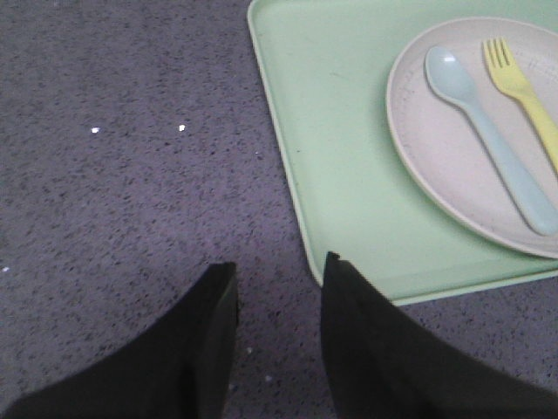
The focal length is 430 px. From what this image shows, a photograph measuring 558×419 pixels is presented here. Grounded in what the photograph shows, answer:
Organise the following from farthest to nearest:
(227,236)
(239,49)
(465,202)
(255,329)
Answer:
(239,49)
(465,202)
(227,236)
(255,329)

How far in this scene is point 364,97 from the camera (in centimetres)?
32.6

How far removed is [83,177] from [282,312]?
0.498 ft

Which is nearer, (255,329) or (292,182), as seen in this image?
(255,329)

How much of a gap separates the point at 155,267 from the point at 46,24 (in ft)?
0.703

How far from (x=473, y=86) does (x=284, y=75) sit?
0.472ft

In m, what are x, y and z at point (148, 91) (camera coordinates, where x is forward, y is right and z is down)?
(0.311, -0.095, -0.072)

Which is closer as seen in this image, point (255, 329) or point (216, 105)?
point (255, 329)

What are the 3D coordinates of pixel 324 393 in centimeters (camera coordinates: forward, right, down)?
(23.2, 2.4, 10.9)

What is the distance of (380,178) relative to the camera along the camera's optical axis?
295mm

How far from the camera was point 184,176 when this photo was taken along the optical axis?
0.283m

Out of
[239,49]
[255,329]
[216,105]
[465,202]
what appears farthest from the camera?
[239,49]

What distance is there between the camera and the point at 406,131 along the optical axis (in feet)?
1.014

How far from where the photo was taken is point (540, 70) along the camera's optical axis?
350 millimetres

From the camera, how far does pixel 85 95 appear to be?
303mm

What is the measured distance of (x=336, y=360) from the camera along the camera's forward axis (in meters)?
0.101

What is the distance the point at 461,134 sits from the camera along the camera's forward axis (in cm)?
31.4

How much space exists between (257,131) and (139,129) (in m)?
0.081

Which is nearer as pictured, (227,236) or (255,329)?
(255,329)

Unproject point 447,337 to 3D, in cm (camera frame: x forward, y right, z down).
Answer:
(25.2, 9.8, 8.6)

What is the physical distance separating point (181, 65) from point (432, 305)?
9.55 inches

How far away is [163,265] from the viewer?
254mm

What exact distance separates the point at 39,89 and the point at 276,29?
18.2cm
